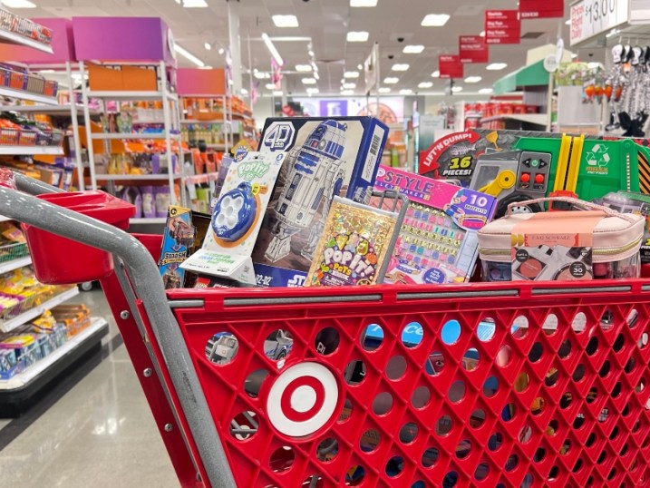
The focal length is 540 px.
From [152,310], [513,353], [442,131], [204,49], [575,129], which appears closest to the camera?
[152,310]

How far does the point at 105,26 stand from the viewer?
517 cm

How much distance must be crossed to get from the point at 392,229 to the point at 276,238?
0.91 ft

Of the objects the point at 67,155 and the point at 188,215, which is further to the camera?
the point at 67,155

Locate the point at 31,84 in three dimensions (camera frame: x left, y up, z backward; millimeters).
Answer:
(1652, 898, -3187)

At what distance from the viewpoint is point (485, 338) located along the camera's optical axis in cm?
117

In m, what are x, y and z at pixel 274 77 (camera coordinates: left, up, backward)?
(1.21, 4.01, -13.22)

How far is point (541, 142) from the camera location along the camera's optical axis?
1366 mm

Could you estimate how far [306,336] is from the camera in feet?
2.99

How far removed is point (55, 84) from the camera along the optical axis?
11.6 ft

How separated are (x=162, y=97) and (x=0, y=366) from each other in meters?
3.11

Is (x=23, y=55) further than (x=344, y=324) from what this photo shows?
Yes

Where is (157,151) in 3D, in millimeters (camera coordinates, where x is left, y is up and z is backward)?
(1648, 909, -5493)

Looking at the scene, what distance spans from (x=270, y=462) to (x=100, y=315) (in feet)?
12.7

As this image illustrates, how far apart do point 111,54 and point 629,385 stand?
530 cm

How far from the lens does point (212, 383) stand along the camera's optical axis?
2.91ft

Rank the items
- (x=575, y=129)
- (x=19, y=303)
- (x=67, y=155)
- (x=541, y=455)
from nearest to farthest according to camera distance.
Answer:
(x=541, y=455) → (x=19, y=303) → (x=575, y=129) → (x=67, y=155)

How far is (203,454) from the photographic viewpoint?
85cm

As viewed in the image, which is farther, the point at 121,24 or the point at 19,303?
the point at 121,24

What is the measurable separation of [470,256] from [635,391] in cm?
44

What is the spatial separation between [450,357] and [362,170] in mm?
527

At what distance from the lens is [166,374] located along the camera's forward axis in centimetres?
87

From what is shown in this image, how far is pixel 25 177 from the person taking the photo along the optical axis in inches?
43.7
